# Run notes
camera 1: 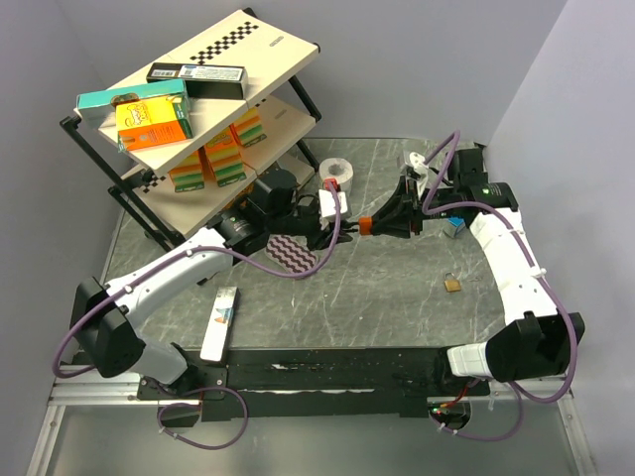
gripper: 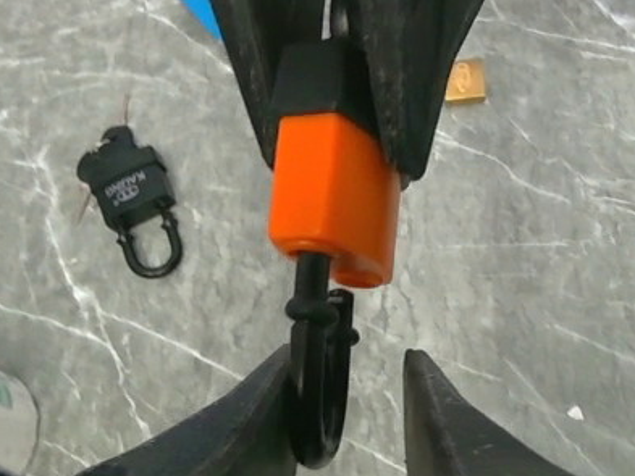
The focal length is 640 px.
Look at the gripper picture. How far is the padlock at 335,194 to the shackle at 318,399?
1.5 in
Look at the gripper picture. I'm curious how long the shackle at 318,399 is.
1.6 in
